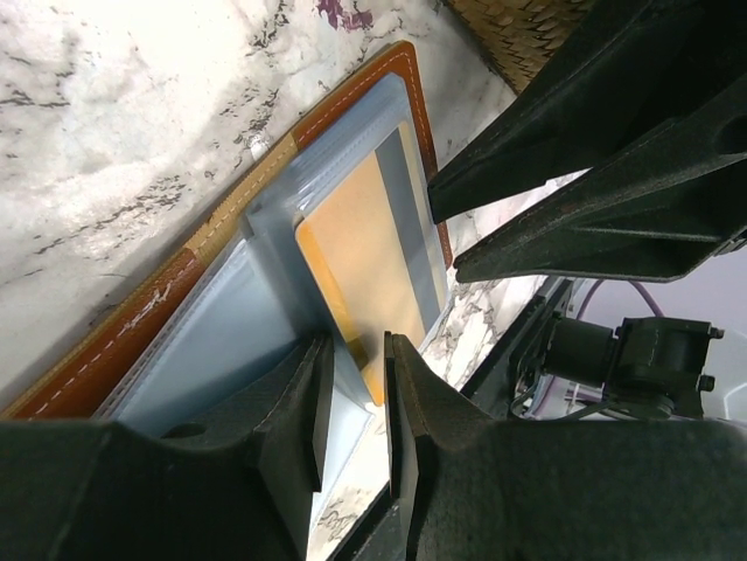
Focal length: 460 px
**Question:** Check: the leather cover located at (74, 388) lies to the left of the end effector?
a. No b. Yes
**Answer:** b

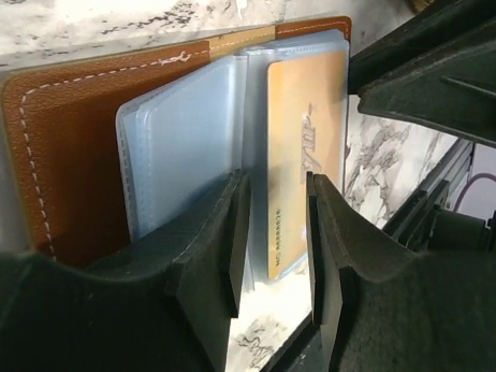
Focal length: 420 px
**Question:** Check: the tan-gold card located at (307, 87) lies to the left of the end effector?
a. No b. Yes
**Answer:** a

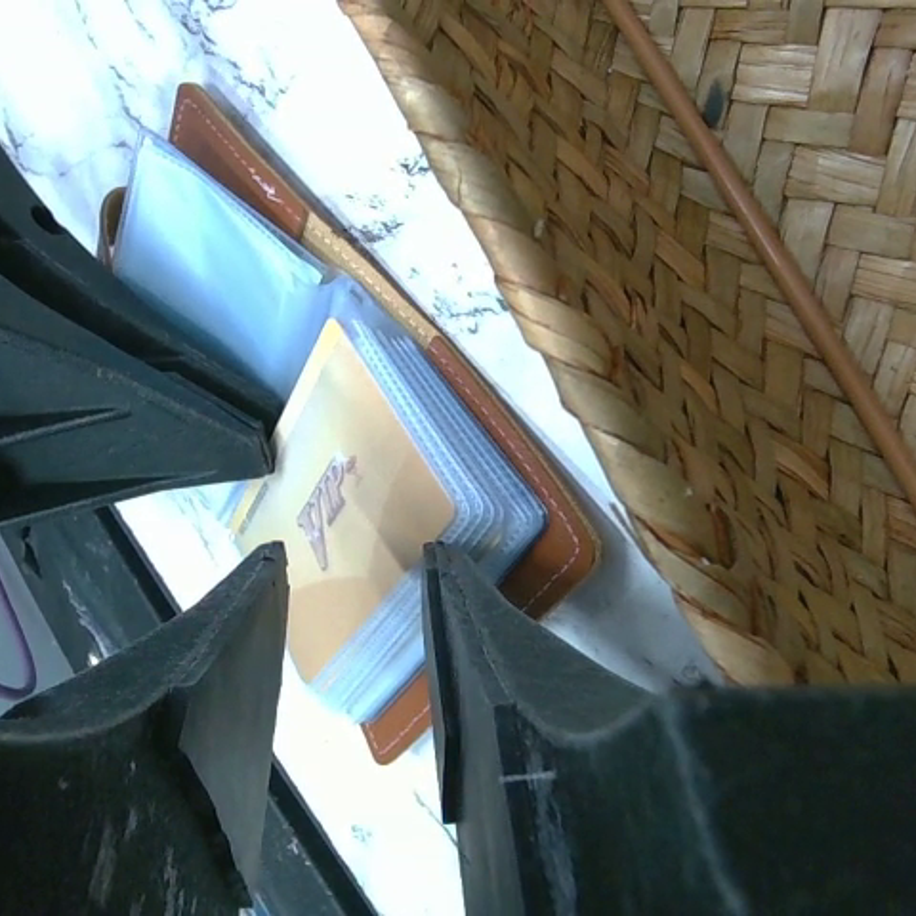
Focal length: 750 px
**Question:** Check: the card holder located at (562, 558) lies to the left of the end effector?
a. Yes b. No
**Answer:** b

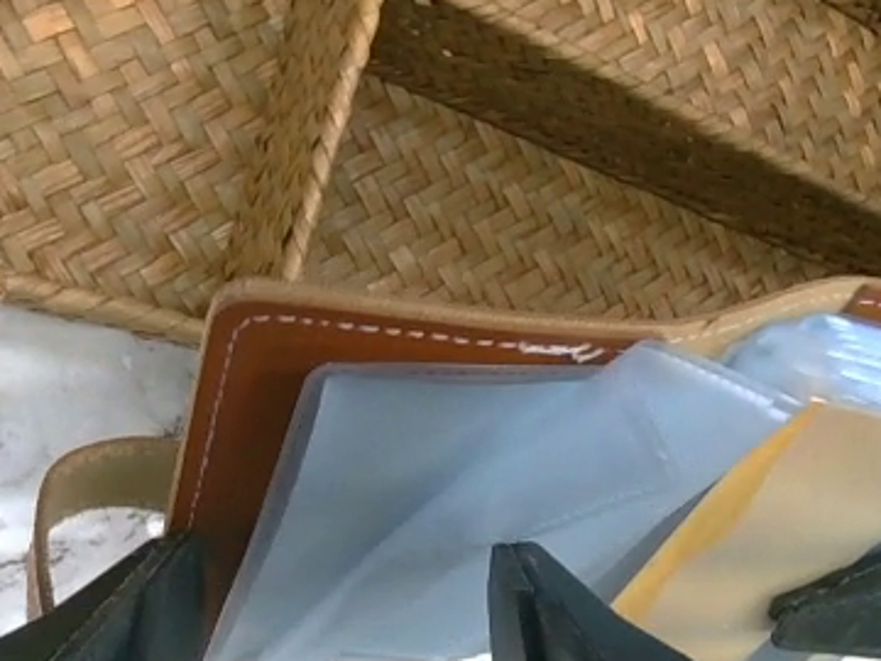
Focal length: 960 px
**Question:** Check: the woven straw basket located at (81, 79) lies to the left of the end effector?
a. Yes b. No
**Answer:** a

